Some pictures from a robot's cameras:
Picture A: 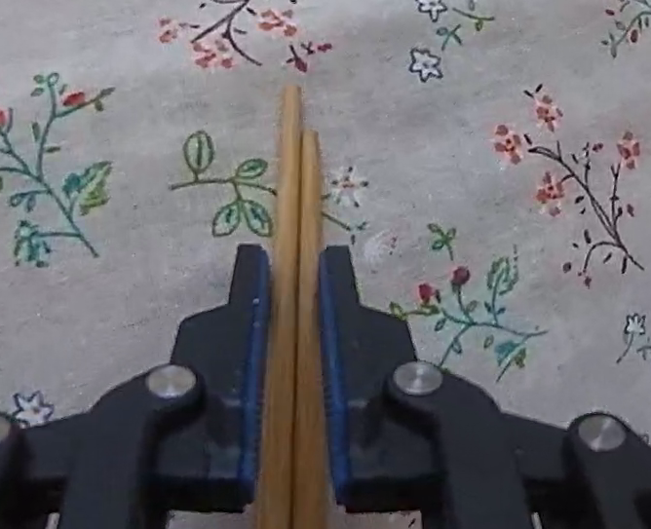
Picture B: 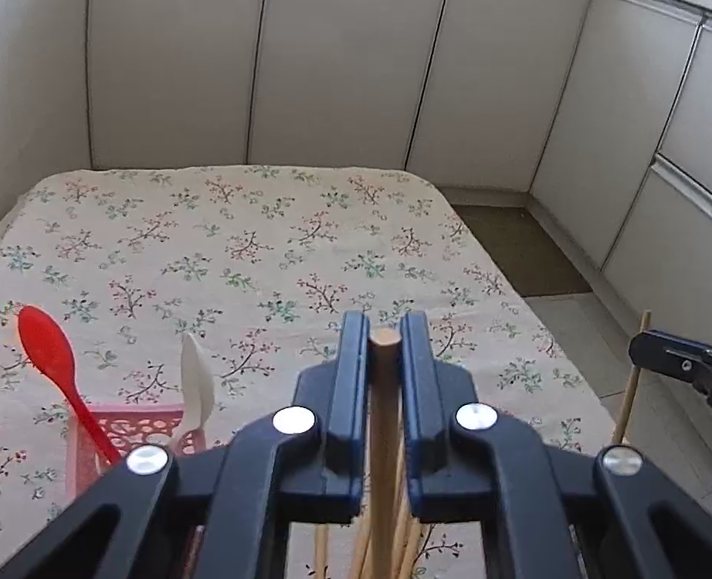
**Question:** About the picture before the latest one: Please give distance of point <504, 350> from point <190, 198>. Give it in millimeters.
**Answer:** approximately 82 millimeters

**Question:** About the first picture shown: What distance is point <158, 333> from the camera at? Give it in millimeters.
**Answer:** approximately 122 millimeters

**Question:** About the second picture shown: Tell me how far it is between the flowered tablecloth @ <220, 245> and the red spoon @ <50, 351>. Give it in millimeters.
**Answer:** approximately 310 millimeters

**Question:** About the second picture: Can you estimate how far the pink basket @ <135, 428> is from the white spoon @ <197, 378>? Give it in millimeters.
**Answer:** approximately 59 millimeters

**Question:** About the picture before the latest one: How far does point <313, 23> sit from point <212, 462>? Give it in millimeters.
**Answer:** approximately 111 millimeters

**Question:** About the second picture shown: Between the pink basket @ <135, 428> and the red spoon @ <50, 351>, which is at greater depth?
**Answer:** the pink basket

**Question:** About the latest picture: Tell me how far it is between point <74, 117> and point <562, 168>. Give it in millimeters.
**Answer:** approximately 1169 millimeters

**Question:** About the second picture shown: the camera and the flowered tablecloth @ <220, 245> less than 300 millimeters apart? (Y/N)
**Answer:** N

